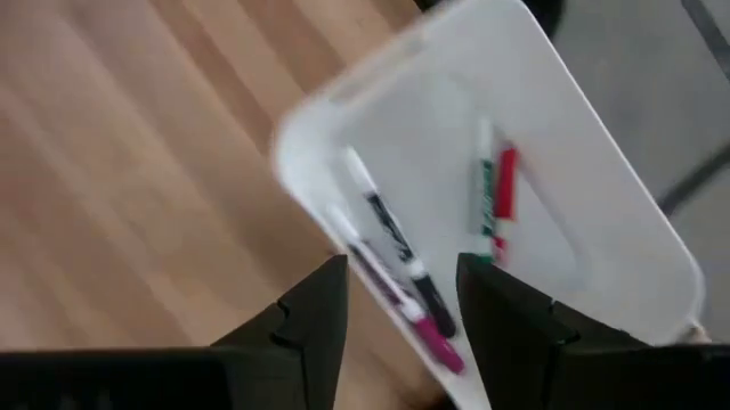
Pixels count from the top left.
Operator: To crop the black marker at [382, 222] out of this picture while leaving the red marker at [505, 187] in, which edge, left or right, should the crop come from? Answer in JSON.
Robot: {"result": "left"}
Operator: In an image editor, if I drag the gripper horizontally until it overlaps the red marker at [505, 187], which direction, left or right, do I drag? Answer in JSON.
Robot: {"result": "right"}
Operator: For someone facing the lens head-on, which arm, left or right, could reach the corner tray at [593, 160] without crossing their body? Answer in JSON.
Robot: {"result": "left"}
